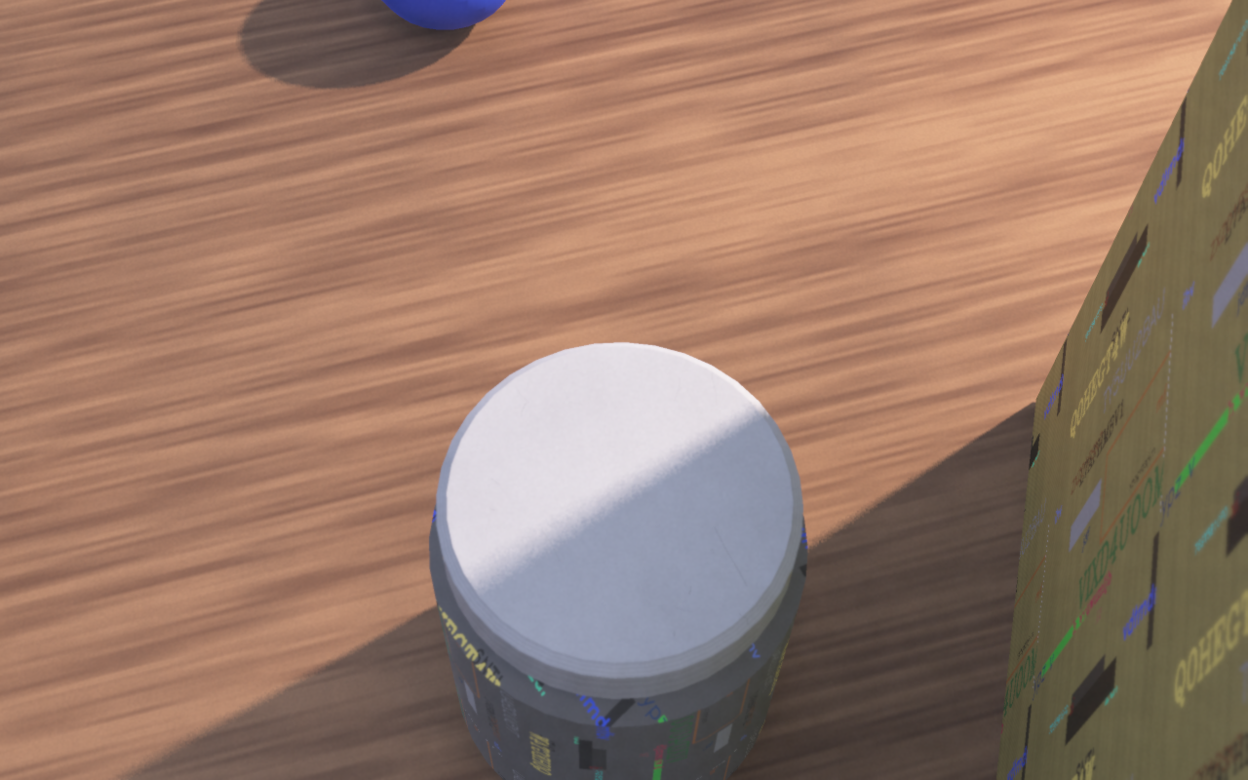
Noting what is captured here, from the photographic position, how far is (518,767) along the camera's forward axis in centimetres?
33.7

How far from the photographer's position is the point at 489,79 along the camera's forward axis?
45.3cm

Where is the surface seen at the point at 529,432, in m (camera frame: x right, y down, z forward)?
(-0.017, 0.007, 0.297)

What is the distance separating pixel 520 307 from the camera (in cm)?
41.9

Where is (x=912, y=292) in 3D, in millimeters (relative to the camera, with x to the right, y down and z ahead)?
(73, -25, 423)

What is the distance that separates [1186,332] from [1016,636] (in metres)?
0.121

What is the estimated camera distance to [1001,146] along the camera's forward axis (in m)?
0.445

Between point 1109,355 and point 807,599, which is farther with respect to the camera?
point 807,599

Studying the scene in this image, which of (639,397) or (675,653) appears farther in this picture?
(639,397)

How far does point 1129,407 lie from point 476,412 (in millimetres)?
117

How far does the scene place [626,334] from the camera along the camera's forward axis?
416 millimetres

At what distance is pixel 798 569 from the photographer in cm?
30.5

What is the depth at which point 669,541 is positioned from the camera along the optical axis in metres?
0.287

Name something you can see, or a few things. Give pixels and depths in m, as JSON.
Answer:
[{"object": "jar", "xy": [617, 566], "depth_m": 0.285}]

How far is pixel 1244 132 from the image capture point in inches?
10.14

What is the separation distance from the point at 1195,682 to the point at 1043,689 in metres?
0.105

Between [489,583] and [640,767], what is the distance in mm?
57

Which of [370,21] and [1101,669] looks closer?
[1101,669]
